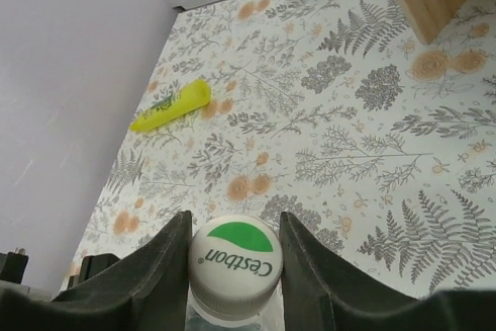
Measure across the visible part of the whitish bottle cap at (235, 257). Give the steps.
Real size ≈ 3.3 cm
Edges: (235, 216), (235, 320)
Apparent size = 320 - 216 = 104 px
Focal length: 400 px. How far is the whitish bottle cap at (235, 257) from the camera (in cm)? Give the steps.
Depth = focal length * real size / apparent size = 400 * 3.3 / 104 = 12.7 cm
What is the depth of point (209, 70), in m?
0.730
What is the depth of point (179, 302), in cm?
10.9
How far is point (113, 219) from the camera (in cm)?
75.3
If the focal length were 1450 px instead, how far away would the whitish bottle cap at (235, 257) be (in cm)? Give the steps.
Depth = focal length * real size / apparent size = 1450 * 3.3 / 104 = 46.0 cm
